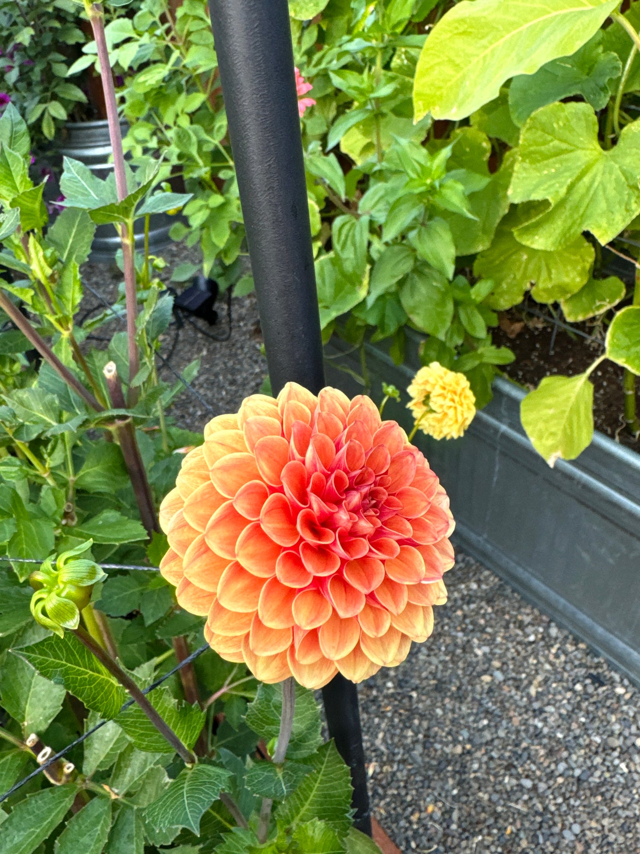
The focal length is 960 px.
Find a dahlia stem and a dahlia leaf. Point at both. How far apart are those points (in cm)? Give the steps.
Dahlia stem: at (278, 751), depth ≈ 43.5 cm
Dahlia leaf: at (77, 673), depth ≈ 37.6 cm
Difference in the image plane ≈ 9.2 cm
Depth difference = 43.5 - 37.6 = 5.9 cm
Straight-line distance = sqrt(difference in the image plane^2 + depth difference^2) = sqrt(9.2^2 + 5.9^2) = 10.9 cm
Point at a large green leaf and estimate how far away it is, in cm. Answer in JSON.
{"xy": [532, 269], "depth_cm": 91.4}
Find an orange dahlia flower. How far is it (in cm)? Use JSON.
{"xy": [309, 536], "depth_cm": 35.7}
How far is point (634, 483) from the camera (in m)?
0.816
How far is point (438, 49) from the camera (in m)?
0.637
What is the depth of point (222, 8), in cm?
33.3
